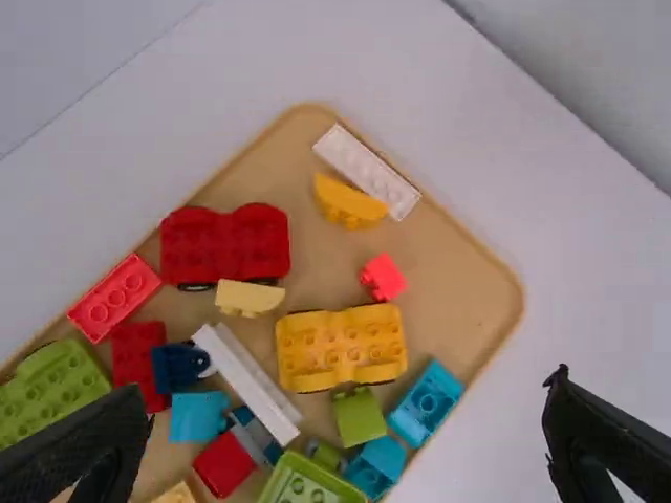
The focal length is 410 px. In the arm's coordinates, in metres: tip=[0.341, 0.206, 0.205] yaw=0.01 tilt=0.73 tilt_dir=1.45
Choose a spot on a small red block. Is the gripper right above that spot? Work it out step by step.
Small red block: pixel (385, 277)
Going straight down, the gripper lands at: (313, 379)
Gap right in the picture ≈ 0.053 m
Gap up in the picture ≈ 0.074 m
Picture right, in the arm's axes = (cos(yaw), sin(yaw)) = (cos(0.01), sin(0.01)) = (1.000, 0.010)
Picture up, in the arm's axes = (-sin(yaw), cos(yaw)) = (-0.010, 1.000)
Move = gap right · picture right + gap up · picture up = 0.053 · (1.000, 0.010) + 0.074 · (-0.010, 1.000) = (0.052, 0.075) m
Goal = tip + move = (0.341, 0.206) + (0.052, 0.075) = (0.393, 0.281) m
Distance to move = √(0.052² + 0.075²) = 0.091 m
Lined up (within 0.02 m)? 0.091 ≥ 0.02, so no
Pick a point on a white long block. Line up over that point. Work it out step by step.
White long block: pixel (367, 171)
Going straight down, the gripper lands at: (313, 379)
Gap right in the picture ≈ 0.043 m
Gap up in the picture ≈ 0.169 m
Picture right, in the arm's axes = (cos(yaw), sin(yaw)) = (cos(0.01), sin(0.01)) = (1.000, 0.010)
Picture up, in the arm's axes = (-sin(yaw), cos(yaw)) = (-0.010, 1.000)
Move = gap right · picture right + gap up · picture up = 0.043 · (1.000, 0.010) + 0.169 · (-0.010, 1.000) = (0.041, 0.169) m
Goal = tip + move = (0.341, 0.206) + (0.041, 0.169) = (0.382, 0.375) m
Distance to move = √(0.041² + 0.169²) = 0.174 m
Lined up already (within 0.02 m)? 0.174 ≥ 0.02, so no
